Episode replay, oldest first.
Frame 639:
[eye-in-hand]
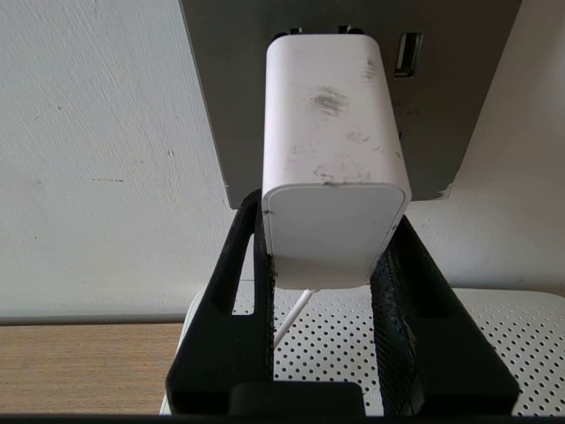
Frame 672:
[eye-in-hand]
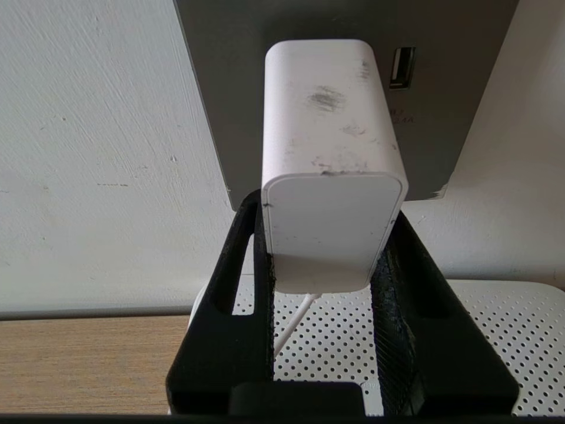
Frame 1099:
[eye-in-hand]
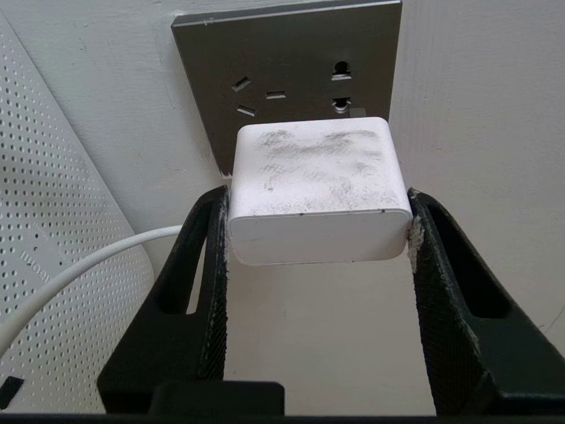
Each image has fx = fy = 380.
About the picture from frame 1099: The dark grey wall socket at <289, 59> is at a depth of 0.141 meters.
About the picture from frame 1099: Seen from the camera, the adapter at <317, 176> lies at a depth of 0.124 meters.
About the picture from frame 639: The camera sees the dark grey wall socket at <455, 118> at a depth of 0.117 meters.
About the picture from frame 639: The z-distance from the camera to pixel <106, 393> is 0.204 meters.
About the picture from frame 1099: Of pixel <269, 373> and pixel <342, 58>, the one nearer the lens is pixel <342, 58>.
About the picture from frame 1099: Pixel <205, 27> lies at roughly 0.132 meters from the camera.
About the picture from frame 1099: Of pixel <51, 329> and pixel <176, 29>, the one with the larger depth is pixel <51, 329>.
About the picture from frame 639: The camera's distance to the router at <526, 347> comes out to 0.179 meters.
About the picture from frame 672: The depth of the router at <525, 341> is 0.186 meters.
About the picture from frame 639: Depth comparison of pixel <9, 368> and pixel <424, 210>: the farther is pixel <9, 368>.
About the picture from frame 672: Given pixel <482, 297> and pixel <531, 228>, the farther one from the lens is pixel <482, 297>.
